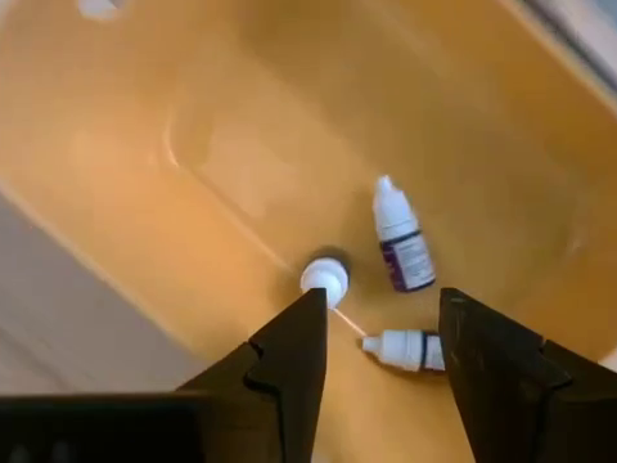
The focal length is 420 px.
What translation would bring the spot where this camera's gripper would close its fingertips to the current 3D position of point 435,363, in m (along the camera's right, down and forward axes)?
(0.034, 0.038, 0.068)

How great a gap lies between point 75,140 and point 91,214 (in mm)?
28

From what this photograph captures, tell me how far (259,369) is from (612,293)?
0.470 ft

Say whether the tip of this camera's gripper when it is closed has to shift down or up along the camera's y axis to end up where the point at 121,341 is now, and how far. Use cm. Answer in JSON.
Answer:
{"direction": "down", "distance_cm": 3.4}

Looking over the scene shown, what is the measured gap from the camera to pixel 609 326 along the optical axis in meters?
0.135

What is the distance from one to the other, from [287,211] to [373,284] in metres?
0.051

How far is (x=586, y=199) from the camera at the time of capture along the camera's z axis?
172 mm

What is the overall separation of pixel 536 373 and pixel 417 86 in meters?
0.143

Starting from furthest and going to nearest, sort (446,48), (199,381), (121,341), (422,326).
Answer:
(121,341) → (422,326) → (446,48) → (199,381)

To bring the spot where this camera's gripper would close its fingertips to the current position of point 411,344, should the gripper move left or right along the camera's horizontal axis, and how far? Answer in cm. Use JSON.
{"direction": "right", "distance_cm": 2.4}

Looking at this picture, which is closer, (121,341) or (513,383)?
(513,383)

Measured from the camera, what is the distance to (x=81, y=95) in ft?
0.476

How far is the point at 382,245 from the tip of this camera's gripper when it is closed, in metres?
0.066

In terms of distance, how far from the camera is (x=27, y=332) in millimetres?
215

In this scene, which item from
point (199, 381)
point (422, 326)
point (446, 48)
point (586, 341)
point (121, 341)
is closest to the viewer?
point (199, 381)

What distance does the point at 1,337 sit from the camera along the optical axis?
0.216 meters

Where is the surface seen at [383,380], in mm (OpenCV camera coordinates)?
(34, 67, 186)

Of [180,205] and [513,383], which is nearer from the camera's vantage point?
[513,383]

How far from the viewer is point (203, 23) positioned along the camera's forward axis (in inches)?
6.59

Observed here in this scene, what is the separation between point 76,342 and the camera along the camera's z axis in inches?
8.36

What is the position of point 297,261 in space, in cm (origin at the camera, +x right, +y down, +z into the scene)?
(-0.4, 1.4, 19.2)

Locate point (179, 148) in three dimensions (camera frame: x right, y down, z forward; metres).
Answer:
(-0.057, -0.037, 0.190)

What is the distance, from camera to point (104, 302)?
20.8 cm

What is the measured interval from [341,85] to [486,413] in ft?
0.473

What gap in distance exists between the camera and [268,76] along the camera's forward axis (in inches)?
7.17

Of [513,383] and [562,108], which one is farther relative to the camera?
[562,108]

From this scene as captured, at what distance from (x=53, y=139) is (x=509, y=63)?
0.165 m
